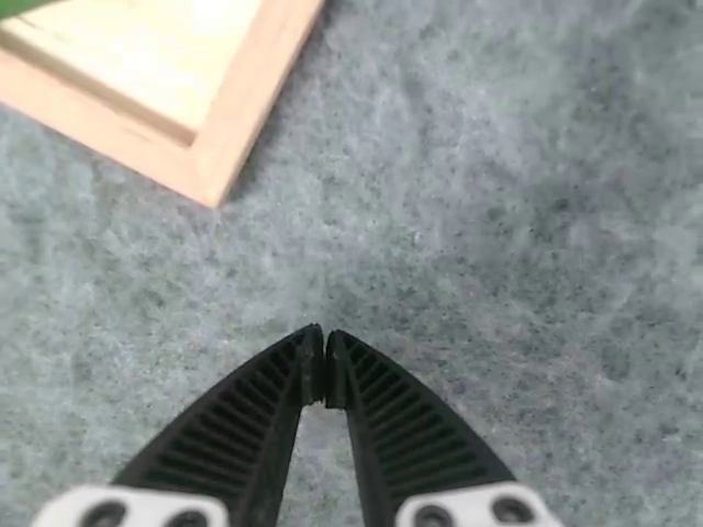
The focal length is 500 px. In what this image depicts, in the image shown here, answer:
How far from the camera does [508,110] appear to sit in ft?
0.41

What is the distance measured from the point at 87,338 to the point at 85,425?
0.02m

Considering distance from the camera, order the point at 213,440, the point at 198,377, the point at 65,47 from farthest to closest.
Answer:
the point at 198,377 > the point at 65,47 > the point at 213,440

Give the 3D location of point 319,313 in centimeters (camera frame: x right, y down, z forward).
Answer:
(-0.7, 1.5, 13.2)

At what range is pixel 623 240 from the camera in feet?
0.44

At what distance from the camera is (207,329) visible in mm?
131

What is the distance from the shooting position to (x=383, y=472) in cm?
8.5

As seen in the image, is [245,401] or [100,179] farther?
[100,179]

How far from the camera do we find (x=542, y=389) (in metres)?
0.14

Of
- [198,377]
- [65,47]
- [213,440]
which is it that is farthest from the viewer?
[198,377]

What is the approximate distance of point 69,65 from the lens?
0.11 metres

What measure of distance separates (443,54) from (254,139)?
0.05 m

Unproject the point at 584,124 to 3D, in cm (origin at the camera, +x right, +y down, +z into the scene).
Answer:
(6.1, -3.4, 12.7)

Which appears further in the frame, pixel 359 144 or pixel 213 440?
pixel 359 144

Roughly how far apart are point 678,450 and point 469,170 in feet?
0.35

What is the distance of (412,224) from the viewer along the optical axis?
12.9 cm

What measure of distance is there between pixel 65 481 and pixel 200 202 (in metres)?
0.09

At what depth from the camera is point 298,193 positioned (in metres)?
0.12

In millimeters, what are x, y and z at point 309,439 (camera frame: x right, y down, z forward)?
(-10, 50, 139)

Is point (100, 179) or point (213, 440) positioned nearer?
point (213, 440)

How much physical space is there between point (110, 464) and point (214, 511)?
82 millimetres

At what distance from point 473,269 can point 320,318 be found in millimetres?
43

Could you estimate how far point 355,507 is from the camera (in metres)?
0.14
